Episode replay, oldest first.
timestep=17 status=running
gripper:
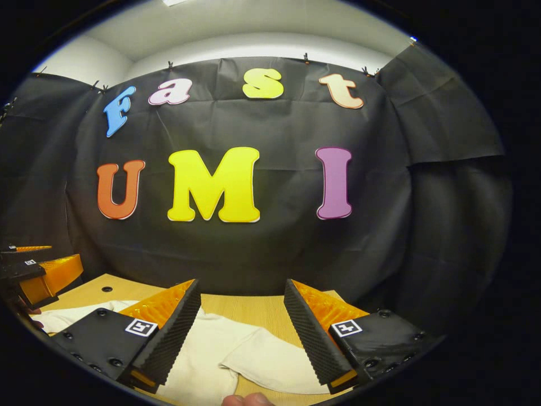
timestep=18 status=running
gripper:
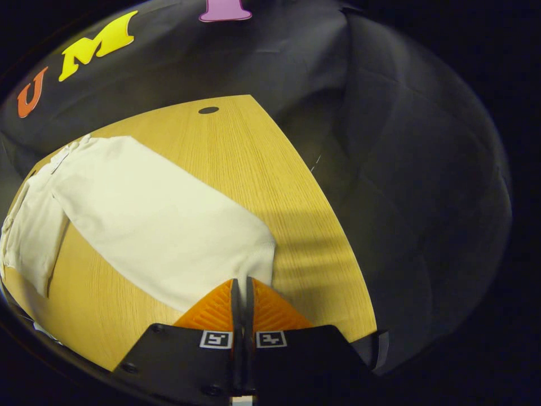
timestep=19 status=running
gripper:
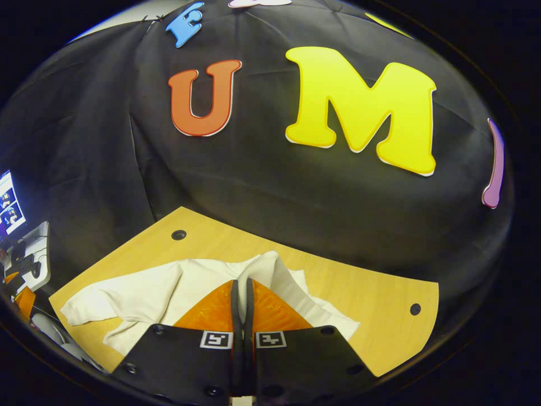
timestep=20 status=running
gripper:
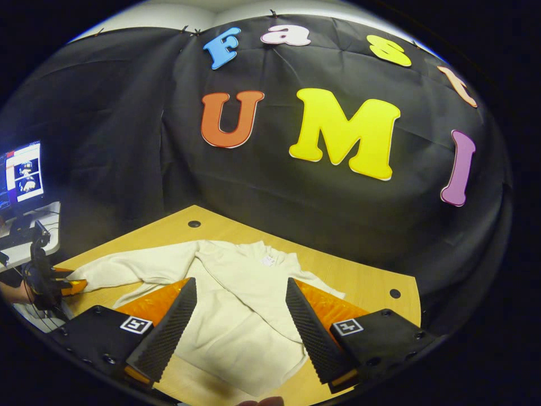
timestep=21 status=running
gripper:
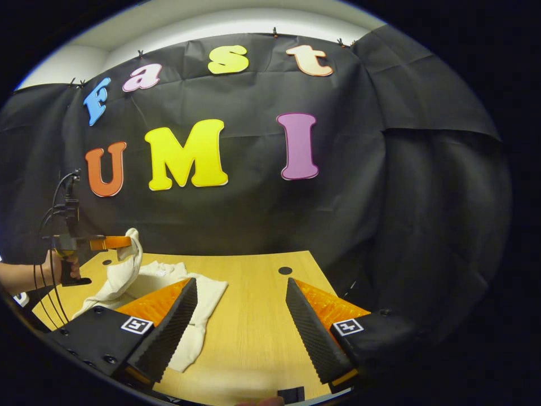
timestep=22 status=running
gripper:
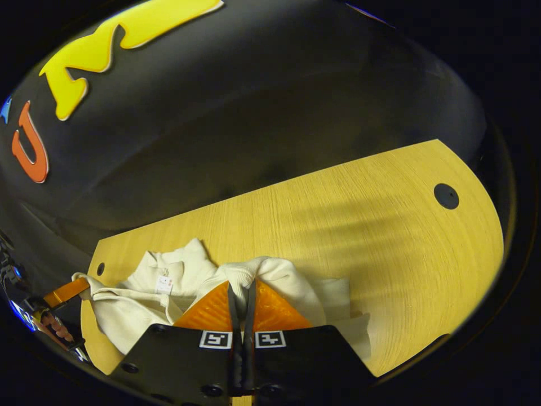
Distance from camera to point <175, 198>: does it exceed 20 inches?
no

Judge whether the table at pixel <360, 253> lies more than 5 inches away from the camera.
yes

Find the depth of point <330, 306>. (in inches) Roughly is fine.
6

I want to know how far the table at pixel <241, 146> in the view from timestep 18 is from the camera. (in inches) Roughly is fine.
11

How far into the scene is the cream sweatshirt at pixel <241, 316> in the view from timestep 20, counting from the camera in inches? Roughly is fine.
13

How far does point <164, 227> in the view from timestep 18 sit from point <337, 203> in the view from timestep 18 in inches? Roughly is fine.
27

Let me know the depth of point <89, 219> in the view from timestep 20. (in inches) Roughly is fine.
25

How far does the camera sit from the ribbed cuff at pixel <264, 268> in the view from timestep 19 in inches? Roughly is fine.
6

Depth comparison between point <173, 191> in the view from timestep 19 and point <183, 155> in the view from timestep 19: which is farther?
point <173, 191> in the view from timestep 19

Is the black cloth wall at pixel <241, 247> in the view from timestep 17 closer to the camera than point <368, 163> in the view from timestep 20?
no

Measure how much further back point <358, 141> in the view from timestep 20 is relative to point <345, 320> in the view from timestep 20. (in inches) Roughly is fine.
18

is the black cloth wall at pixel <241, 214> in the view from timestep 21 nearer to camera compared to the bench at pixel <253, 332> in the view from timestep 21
no

